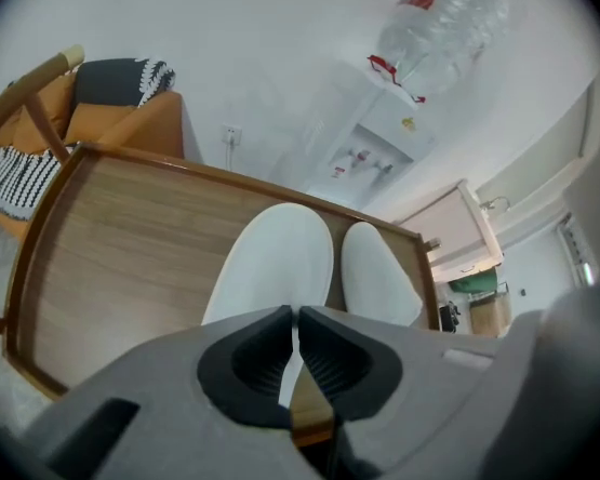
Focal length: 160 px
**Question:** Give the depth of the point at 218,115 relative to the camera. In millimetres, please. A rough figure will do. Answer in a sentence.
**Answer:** The camera depth at the point at 218,115 is 515 mm.

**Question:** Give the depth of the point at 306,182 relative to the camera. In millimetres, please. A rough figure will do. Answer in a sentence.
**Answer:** The camera depth at the point at 306,182 is 507 mm.

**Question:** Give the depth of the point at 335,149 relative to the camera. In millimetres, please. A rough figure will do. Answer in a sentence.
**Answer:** The camera depth at the point at 335,149 is 395 mm.

